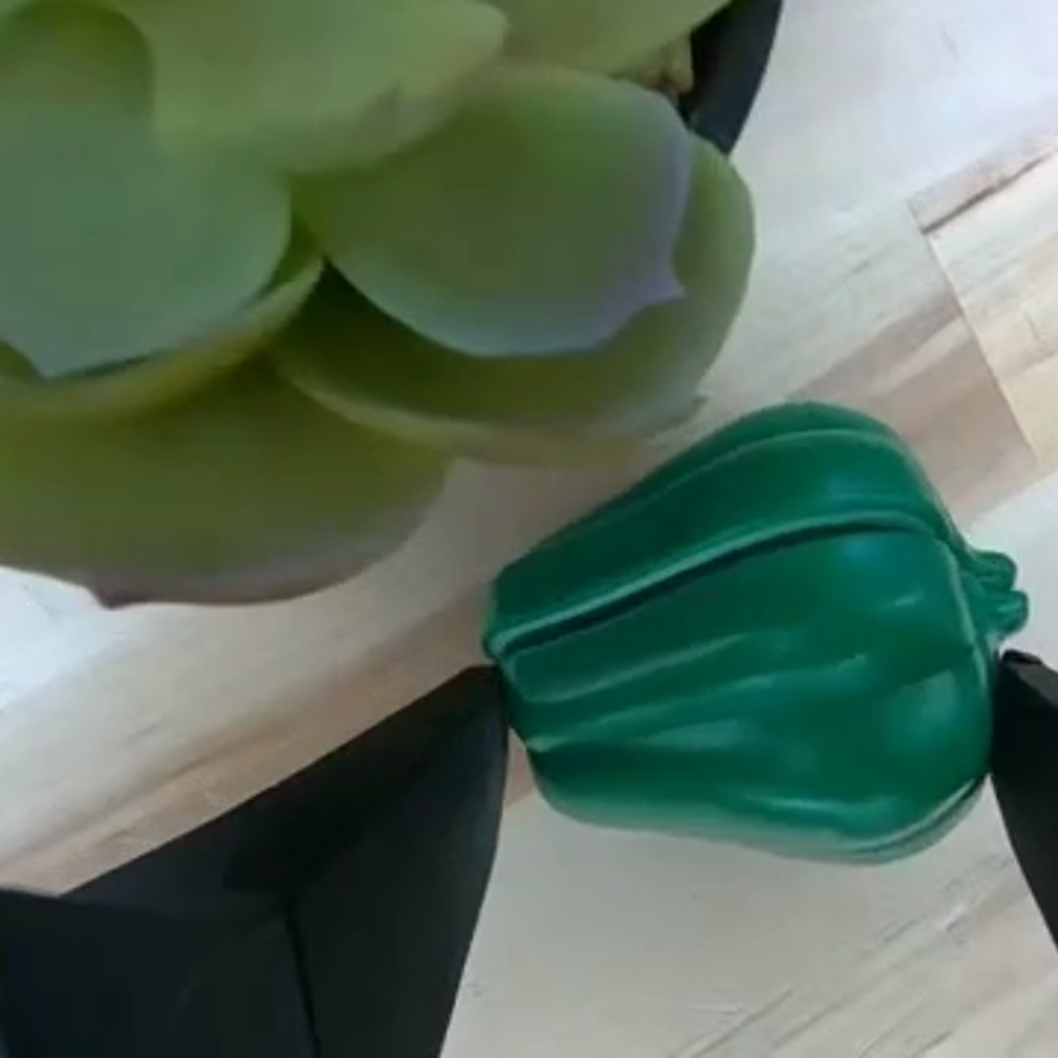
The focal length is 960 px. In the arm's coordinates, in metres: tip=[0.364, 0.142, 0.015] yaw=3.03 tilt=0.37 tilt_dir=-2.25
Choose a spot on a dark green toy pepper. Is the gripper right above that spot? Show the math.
Dark green toy pepper: at (765, 636)
Going straight down, the gripper lands at: (740, 705)
Error right in the image ≈ -0.003 m
Error up in the image ≈ 0.011 m
Image right, in the arm's axes = (cos(yaw), sin(yaw)) = (cos(3.03), sin(3.03)) = (-0.994, 0.111)
Image up, in the arm's axes = (-sin(yaw), cos(yaw)) = (-0.111, -0.994)
Move = error right × image right + error up × image up = -0.003 × (-0.994, 0.111) + 0.011 × (-0.111, -0.994) = (0.002, -0.011) m
New position = tip + move = (0.364, 0.142) + (0.002, -0.011) = (0.366, 0.131) m
Length of the move = √(0.002² + (-0.011)²) = 0.011 m
Lined up (within 0.02 m)? 0.011 < 0.02, so yes
